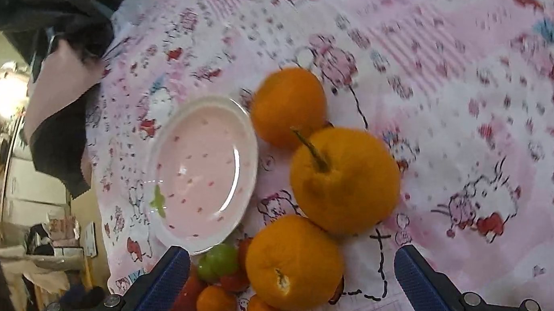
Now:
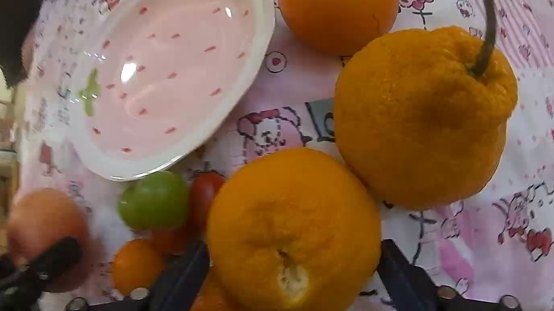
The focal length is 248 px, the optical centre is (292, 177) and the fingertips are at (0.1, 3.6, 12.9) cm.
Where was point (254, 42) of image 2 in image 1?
[251, 154]
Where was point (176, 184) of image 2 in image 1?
[229, 249]
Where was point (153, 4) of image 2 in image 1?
[181, 132]
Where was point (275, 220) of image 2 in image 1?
[271, 255]
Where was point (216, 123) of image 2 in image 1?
[243, 211]
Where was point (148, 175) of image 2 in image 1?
[212, 247]
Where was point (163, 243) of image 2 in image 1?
[227, 285]
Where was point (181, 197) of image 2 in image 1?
[234, 256]
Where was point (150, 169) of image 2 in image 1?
[213, 244]
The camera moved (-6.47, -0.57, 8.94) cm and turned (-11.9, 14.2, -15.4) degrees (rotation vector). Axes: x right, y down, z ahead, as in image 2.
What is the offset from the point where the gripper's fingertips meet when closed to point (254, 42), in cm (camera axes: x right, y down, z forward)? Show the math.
Same point in image 1: (251, 154)
Lens distortion: large, but it mostly cancels out here
Corrected for the turn = (251, 154) rotated by (11.9, -14.2, 15.4) degrees = (197, 76)
Disparity in x = 197 - 254 = -57 px
Pixels from centre = 197 - 292 = -95 px
Depth = (focal length * move right - pixels from centre * move ahead) / disparity = (248 * (-6.47) - (-95) * 8.94) / (-57) = (-1604.56 - (-849.3)) / (-57) = -755.26 / (-57) = 13.3 cm
Right of the camera ~ -2.3 cm
Down from the camera ~ -8.2 cm
From the fingertips = (right, down, depth) - fingertips = (-2.3, -8.2, 13.3) - (0.1, 3.6, 12.9) = (-2.4, -11.8, 0.4) cm
Is that point where the fingertips would close? no
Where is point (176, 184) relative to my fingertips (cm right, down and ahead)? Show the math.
Same point in image 1: (229, 249)
Lens distortion: too large to triangulate
Depth by eye ~ 12.2 cm
Right of the camera ~ -6.2 cm
Down from the camera ~ 0.4 cm
From the fingertips = (right, down, depth) - fingertips = (-6.2, 0.4, 12.2) - (0.1, 3.6, 12.9) = (-6.3, -3.2, -0.7) cm
Is that point where the fingertips would close? no
